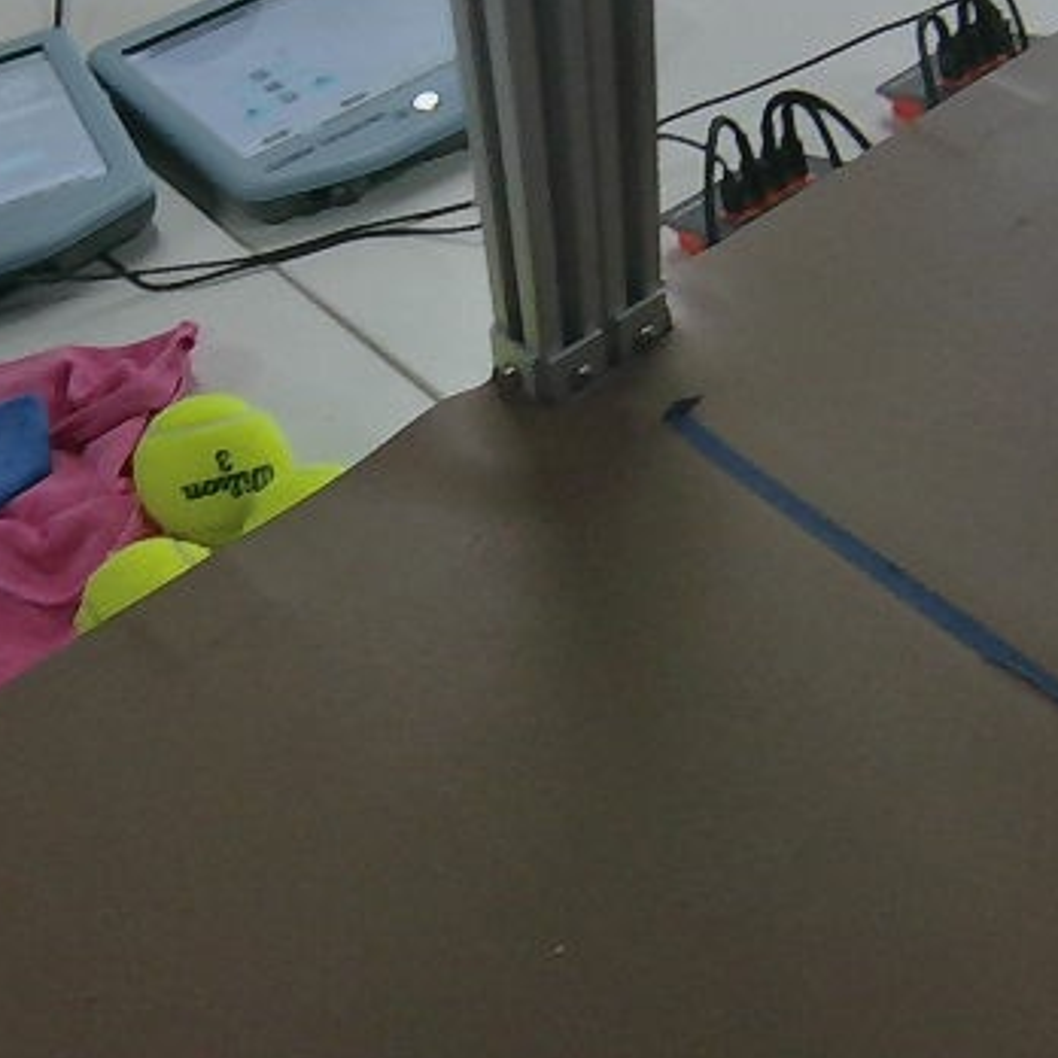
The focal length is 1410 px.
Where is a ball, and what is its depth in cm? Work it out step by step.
Location: (214, 451)
Edges: (156, 525), (254, 405)
Size in pixels = sqrt((254 - 156)**2 + (525 - 405)**2) = 155 px
True size ~ 6.6 cm
Distance from the camera = focal length * true size / size in pixels = 1410 * 6.6 / 155 = 60.0 cm
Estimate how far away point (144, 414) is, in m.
0.669
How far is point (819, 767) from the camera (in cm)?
41.7
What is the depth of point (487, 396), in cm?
53.4
